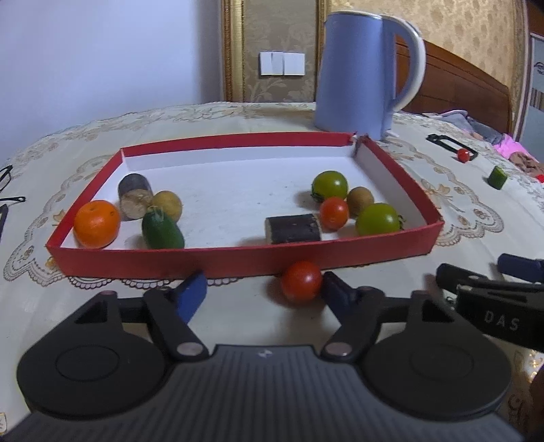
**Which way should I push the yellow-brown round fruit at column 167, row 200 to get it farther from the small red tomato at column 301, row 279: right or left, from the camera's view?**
left

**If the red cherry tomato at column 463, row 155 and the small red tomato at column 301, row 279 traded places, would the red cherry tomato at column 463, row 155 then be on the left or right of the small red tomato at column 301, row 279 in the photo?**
left

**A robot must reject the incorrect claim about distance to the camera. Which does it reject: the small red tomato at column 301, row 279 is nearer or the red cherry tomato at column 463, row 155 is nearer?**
the red cherry tomato is nearer

